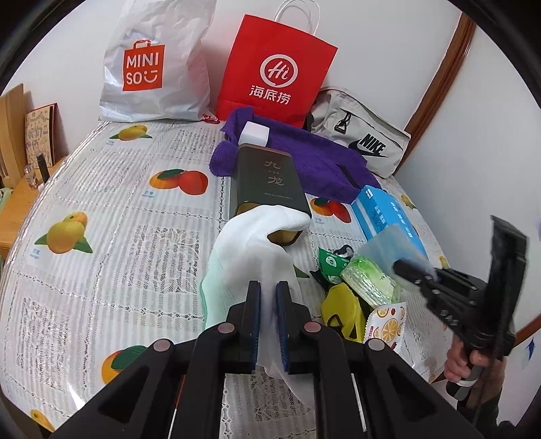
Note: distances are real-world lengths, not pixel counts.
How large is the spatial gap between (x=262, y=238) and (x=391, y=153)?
583mm

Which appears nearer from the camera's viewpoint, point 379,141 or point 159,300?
point 159,300

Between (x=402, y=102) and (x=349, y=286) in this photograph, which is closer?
(x=349, y=286)

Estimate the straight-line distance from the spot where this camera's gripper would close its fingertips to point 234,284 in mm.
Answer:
23

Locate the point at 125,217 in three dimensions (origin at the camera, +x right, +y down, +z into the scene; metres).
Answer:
(-0.163, -0.019, 0.199)

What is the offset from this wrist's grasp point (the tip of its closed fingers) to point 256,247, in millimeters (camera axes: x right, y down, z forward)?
(-7, -26, 7)

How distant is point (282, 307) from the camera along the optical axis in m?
0.094

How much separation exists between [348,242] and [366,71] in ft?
1.919

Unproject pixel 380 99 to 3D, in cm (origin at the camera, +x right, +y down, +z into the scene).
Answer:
(39.7, -47.6, 53.4)

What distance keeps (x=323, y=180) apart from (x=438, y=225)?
0.590 metres

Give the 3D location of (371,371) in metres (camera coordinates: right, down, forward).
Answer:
(0.036, 0.047, 0.053)

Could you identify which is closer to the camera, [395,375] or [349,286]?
[395,375]

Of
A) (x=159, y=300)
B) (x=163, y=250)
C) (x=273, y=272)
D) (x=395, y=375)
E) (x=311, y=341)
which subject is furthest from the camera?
(x=163, y=250)

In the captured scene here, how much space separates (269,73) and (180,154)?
0.276m

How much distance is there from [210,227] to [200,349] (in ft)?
0.600

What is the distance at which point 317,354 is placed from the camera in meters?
0.064

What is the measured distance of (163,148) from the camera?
29.8 centimetres

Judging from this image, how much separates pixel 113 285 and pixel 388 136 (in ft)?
2.276

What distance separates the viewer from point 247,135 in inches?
13.48

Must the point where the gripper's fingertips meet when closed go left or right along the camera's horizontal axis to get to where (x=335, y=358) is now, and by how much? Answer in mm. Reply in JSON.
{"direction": "right", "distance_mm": 24}

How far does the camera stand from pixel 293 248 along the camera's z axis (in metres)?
0.258

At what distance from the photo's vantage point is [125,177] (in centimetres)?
23.5

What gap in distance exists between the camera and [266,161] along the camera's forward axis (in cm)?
24.5

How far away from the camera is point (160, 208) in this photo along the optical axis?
0.741 ft

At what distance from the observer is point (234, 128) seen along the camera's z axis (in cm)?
35.9

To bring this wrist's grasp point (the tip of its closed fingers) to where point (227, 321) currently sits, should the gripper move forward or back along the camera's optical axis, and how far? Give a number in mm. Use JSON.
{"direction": "back", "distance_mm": 43}

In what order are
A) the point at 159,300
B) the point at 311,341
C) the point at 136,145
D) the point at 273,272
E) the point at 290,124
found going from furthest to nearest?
1. the point at 290,124
2. the point at 136,145
3. the point at 159,300
4. the point at 273,272
5. the point at 311,341
